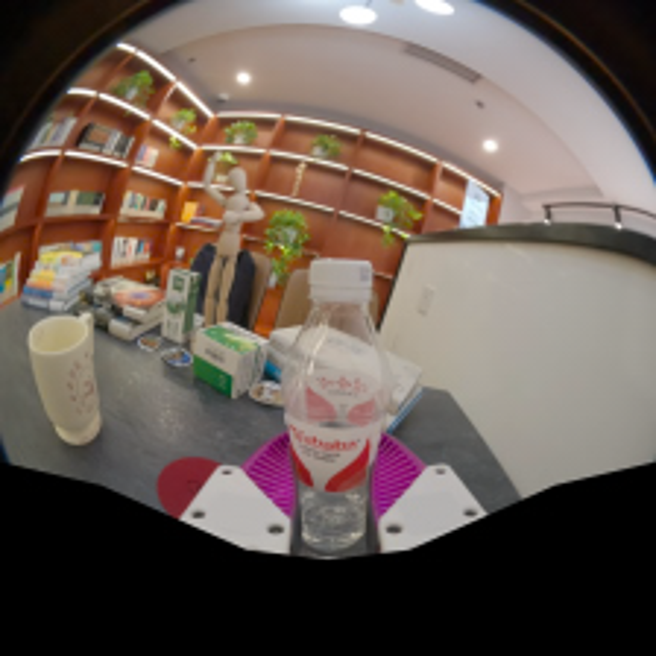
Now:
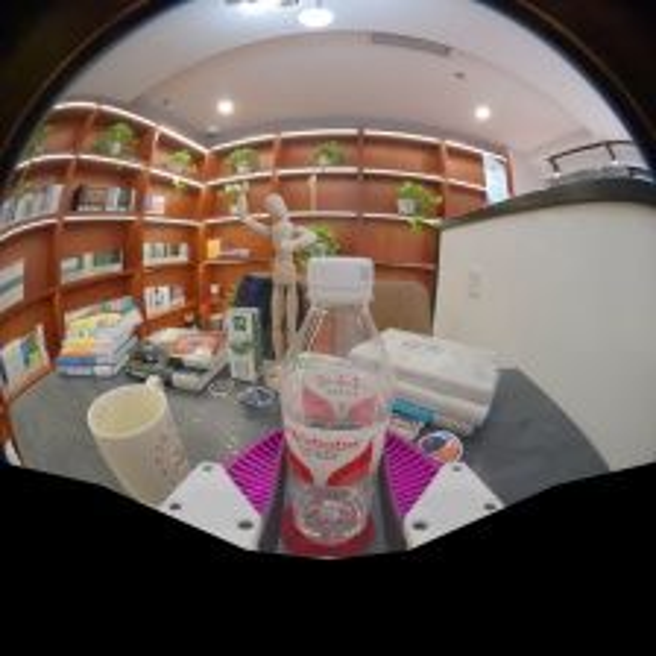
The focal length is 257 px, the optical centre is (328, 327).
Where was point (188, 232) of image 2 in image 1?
[170, 191]
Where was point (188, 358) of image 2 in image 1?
[128, 309]
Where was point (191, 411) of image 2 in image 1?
[117, 358]
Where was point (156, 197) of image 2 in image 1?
[150, 149]
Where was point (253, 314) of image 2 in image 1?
[191, 278]
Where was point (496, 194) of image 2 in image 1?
[470, 221]
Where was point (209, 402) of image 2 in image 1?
[134, 353]
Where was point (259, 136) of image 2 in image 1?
[264, 113]
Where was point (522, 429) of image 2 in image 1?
[434, 450]
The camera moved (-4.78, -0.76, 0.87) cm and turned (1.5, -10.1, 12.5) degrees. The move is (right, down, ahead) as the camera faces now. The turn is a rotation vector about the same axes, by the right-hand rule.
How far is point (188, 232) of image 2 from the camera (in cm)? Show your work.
In image 1: (170, 191)
Lens distortion: too large to triangulate
Depth ≈ 225.4 cm
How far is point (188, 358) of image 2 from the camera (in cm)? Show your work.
In image 1: (128, 309)
Lens distortion: too large to triangulate
Depth ≈ 42.7 cm
